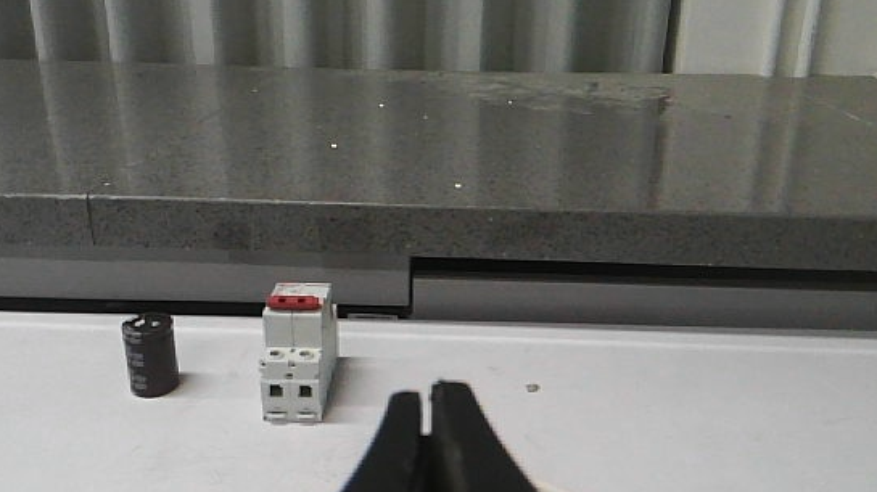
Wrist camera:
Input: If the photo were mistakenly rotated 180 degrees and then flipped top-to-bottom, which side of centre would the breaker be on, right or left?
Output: right
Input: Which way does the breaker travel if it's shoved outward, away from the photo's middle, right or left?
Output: left
